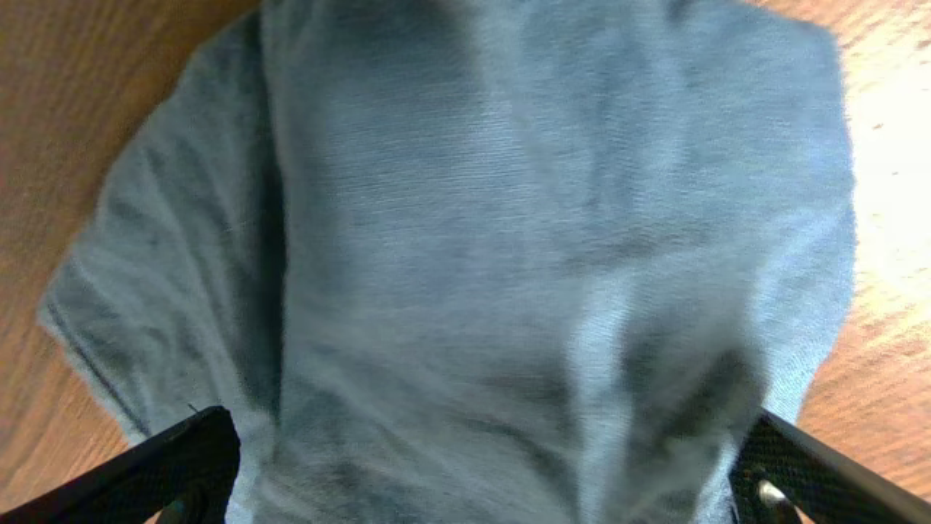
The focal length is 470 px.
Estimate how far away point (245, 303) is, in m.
0.122
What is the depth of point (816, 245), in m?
0.094
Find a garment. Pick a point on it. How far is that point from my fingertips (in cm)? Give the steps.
Where the fingertips would meet: at (460, 433), depth ≈ 9.5 cm
Garment: at (463, 245), depth ≈ 10.2 cm
Ahead = object depth - fingertip depth = 10.2 - 9.5 = 0.7 cm
Right of the fingertips ≈ 0.1 cm
Down from the fingertips ≈ -3.8 cm
Distance = √(ahead² + right² + down²) = √(0.7² + 0.1² + (-3.8)²) = 3.9 cm
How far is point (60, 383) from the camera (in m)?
0.168
